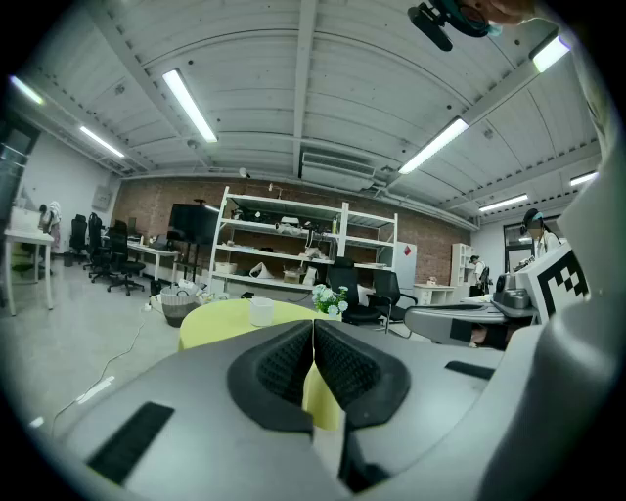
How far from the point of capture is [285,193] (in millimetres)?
3216

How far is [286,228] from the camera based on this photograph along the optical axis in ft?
7.626

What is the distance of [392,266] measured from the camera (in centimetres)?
258.4

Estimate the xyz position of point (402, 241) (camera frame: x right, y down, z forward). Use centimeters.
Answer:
(235.2, -19.7, 352.5)

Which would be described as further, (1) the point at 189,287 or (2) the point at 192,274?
(2) the point at 192,274

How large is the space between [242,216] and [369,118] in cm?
254.8

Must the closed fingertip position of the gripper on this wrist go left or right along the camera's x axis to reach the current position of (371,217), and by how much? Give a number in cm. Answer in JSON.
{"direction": "right", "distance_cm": 109.7}

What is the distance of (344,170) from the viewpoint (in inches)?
107.07

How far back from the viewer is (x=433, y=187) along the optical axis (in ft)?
9.684

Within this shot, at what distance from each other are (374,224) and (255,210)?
2618mm

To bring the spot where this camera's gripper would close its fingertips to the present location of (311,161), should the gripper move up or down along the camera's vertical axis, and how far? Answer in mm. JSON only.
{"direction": "up", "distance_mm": 1651}

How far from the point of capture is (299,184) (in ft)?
10.569

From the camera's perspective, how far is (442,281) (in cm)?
360.8

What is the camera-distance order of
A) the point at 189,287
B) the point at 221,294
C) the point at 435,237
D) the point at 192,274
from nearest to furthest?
1. the point at 189,287
2. the point at 221,294
3. the point at 192,274
4. the point at 435,237

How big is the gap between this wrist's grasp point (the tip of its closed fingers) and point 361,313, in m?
1.927

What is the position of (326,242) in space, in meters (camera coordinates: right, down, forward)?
(0.293, -0.141, 3.172)

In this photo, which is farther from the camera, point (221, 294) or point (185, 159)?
point (185, 159)

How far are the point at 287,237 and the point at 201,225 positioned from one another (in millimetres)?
1745

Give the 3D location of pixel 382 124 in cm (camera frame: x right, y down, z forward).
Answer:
(107.2, -189.4, 173.9)

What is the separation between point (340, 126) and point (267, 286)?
3187 mm

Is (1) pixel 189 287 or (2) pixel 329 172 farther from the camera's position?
(2) pixel 329 172

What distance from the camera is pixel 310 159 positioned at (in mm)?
2486

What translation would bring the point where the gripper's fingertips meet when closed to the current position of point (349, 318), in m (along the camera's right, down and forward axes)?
(0.440, 0.793, 1.554)

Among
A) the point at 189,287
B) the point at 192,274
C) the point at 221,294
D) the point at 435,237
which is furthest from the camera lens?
the point at 435,237

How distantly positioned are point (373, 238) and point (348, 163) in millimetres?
1765

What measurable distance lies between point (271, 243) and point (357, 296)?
1.959 m

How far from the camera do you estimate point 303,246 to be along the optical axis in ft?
10.153
